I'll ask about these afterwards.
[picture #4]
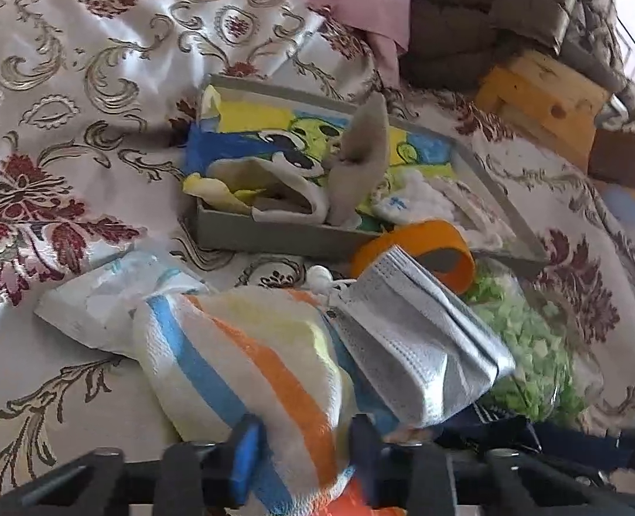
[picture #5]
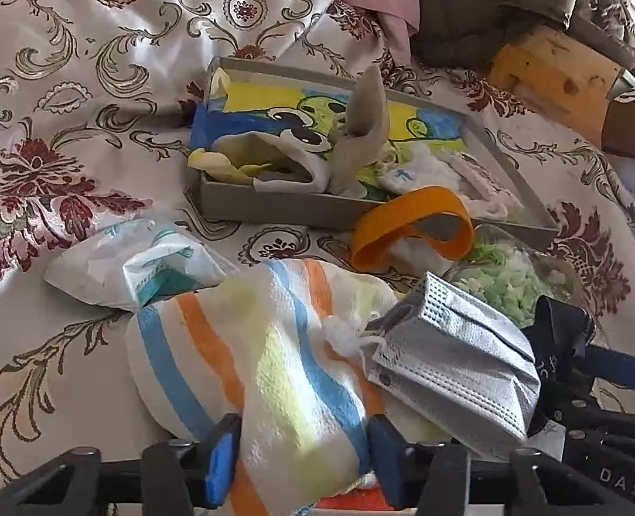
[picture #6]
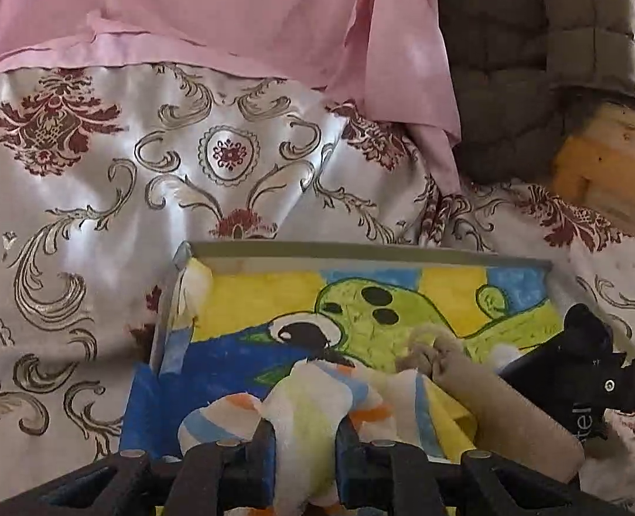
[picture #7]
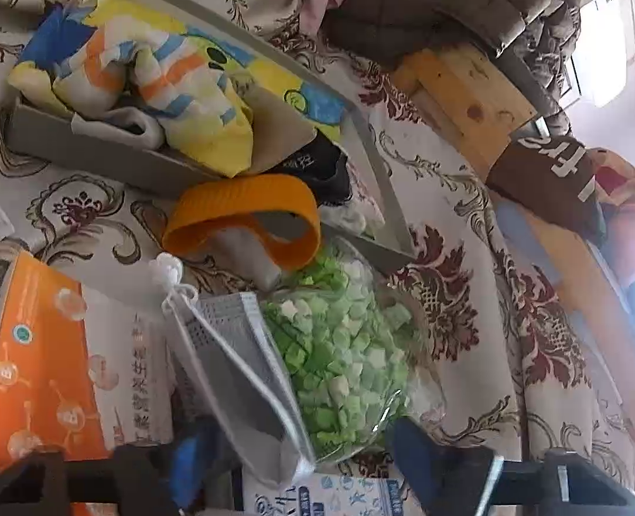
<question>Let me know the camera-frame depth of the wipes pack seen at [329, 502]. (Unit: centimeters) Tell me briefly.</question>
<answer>Roughly 19.3 cm.</answer>
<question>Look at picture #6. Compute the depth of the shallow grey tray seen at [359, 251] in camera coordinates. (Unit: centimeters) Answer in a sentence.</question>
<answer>The shallow grey tray seen at [359, 251] sits about 36.6 cm away.</answer>
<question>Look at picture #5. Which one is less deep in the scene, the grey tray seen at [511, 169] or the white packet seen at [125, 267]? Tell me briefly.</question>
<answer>The white packet is nearer.</answer>
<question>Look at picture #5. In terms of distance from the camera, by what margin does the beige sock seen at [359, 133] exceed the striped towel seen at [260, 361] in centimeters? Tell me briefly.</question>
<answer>The beige sock seen at [359, 133] is farther by 19.2 cm.</answer>
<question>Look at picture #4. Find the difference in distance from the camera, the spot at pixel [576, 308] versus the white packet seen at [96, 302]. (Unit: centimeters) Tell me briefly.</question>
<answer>Around 23.6 cm, I think.</answer>
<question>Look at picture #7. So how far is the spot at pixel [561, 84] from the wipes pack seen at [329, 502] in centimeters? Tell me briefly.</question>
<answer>It comes to 101.5 cm.</answer>
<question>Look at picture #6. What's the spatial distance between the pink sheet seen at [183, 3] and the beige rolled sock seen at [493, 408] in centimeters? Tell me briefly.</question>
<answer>Straight line: 77.9 cm.</answer>
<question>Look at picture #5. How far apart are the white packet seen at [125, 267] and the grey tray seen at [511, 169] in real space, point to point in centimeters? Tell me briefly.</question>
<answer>45.4 cm</answer>
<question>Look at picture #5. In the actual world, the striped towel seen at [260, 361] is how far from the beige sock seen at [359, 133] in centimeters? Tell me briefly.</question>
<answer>It comes to 24.2 cm.</answer>
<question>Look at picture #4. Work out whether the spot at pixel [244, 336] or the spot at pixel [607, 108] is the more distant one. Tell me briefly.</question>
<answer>It's the spot at pixel [607, 108].</answer>
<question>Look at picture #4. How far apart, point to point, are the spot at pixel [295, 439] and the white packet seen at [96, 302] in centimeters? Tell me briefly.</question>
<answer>About 11.4 cm.</answer>
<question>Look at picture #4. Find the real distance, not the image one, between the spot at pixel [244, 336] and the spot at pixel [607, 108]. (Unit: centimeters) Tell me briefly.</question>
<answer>Close to 71.8 cm.</answer>
